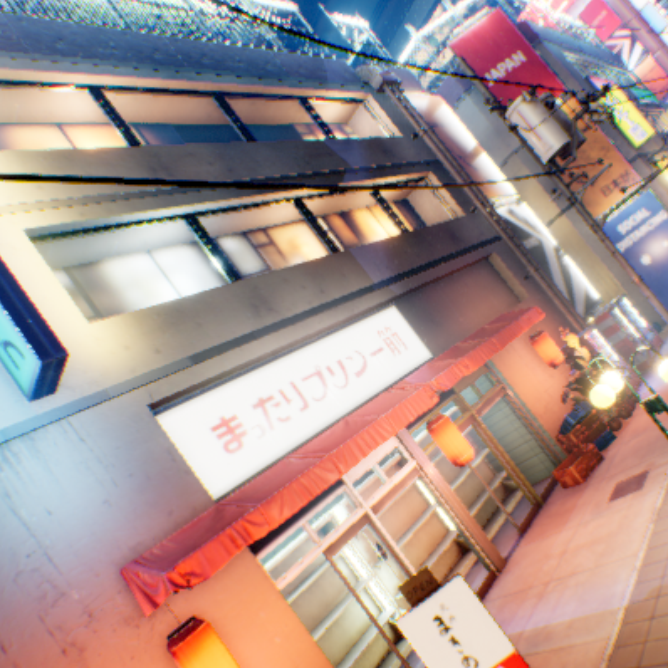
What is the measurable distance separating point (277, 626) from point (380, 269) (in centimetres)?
758

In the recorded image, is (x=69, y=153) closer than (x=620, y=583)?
No

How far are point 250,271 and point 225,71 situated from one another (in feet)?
16.5

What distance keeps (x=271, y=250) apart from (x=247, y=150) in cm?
207

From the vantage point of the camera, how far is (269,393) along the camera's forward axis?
8733mm

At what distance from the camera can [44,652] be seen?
530 centimetres

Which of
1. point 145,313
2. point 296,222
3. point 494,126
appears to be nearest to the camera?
point 145,313

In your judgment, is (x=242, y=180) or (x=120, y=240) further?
(x=242, y=180)

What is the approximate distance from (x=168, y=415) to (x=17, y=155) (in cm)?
449

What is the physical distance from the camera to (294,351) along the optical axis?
31.3 feet

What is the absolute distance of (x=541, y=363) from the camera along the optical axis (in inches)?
526

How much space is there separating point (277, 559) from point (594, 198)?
59.7 ft

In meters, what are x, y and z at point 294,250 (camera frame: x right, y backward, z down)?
(-0.83, -12.35, -1.81)

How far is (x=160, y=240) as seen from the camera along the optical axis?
10226 millimetres

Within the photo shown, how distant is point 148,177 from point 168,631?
23.6 feet

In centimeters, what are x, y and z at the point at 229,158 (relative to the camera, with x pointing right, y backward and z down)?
(-202, -1124, -343)

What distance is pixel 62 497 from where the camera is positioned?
20.3ft

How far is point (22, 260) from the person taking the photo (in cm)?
765

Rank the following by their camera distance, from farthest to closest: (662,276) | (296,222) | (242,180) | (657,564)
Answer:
(662,276), (296,222), (242,180), (657,564)

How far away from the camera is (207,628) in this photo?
5428mm

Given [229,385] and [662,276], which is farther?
[662,276]

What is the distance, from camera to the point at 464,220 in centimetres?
1543

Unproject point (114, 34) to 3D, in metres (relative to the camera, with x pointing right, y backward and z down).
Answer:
(-4.22, -11.57, -5.82)
